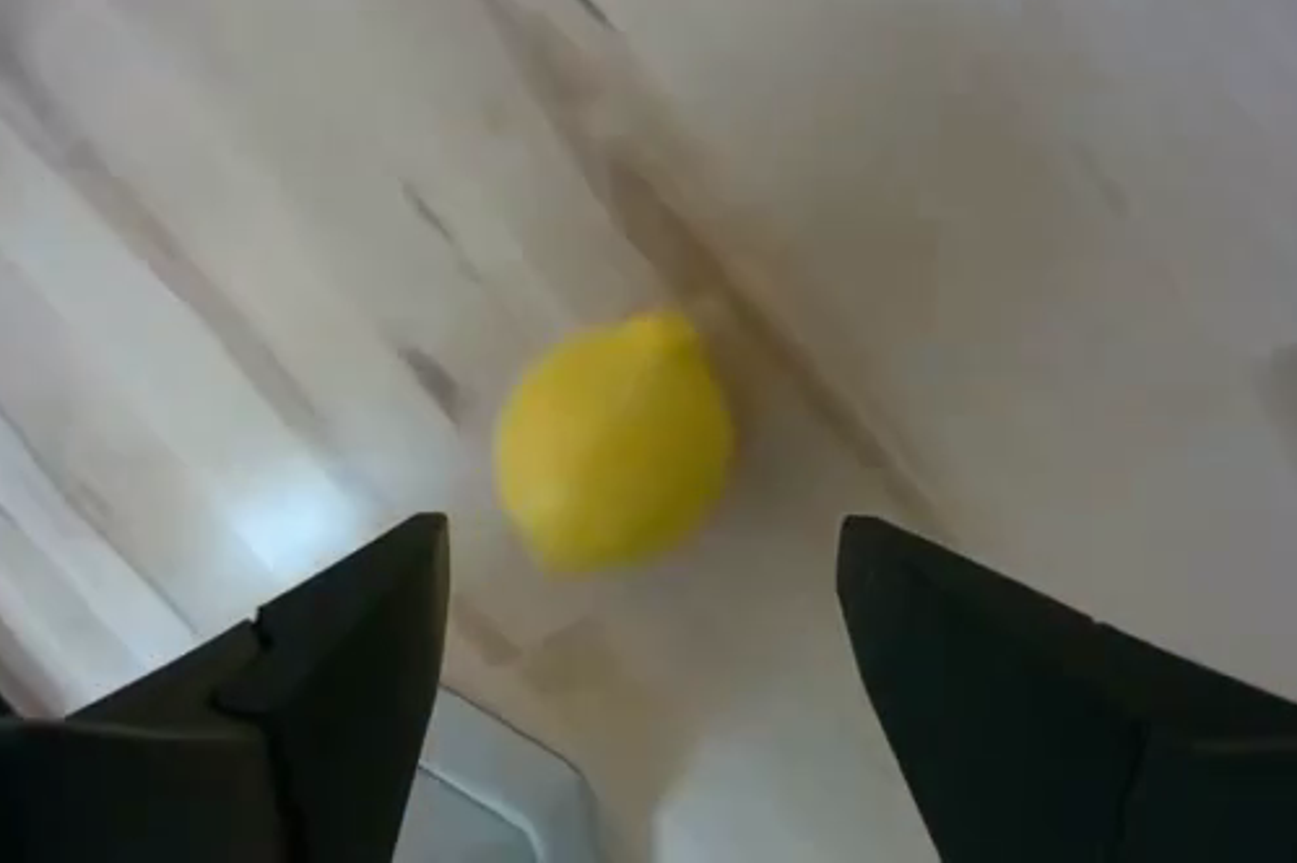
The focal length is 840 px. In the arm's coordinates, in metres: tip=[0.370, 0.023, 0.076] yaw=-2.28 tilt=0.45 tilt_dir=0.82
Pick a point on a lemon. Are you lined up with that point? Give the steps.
Lemon: pixel (617, 437)
Going straight down, the gripper lands at: (776, 392)
Gap right in the image ≈ -0.022 m
Gap up in the image ≈ -0.002 m
Image right, in the arm's axes = (cos(yaw), sin(yaw)) = (cos(-2.28), sin(-2.28)) = (-0.651, -0.759)
Image up, in the arm's axes = (-sin(yaw), cos(yaw)) = (0.759, -0.651)
Move = gap right · image right + gap up · image up = -0.022 · (-0.651, -0.759) + (-0.002) · (0.759, -0.651) = (0.013, 0.018) m
Target = tip + move = (0.370, 0.023) + (0.013, 0.018) = (0.383, 0.041) m
Distance to move = √(0.013² + 0.018²) = 0.022 m
Lined up (within 0.02 m)? 0.022 ≥ 0.02, so no
